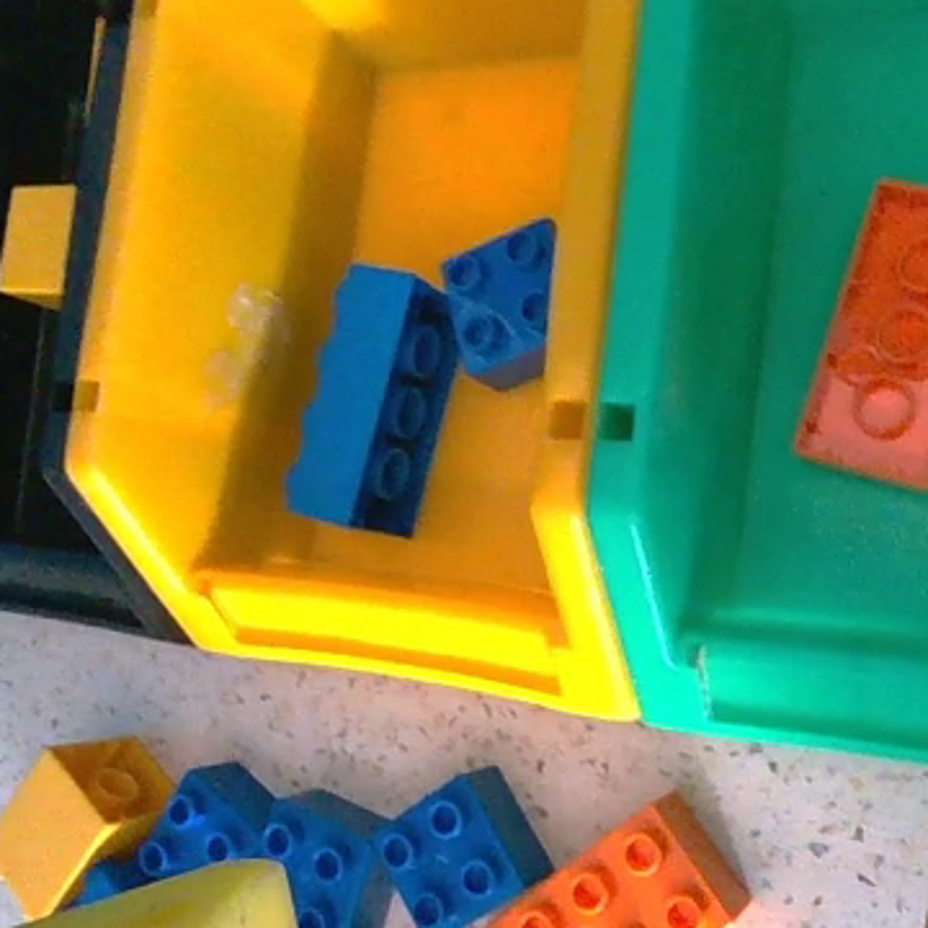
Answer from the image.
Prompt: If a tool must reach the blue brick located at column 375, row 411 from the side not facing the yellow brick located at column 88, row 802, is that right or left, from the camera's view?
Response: right

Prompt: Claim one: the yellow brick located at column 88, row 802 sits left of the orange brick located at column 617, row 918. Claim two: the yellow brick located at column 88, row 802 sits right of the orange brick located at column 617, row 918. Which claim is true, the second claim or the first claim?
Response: the first claim

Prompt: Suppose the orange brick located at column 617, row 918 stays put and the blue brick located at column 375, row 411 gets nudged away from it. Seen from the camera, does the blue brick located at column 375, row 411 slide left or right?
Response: left

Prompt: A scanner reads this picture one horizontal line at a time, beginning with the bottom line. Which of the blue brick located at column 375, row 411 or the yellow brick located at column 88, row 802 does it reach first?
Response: the yellow brick

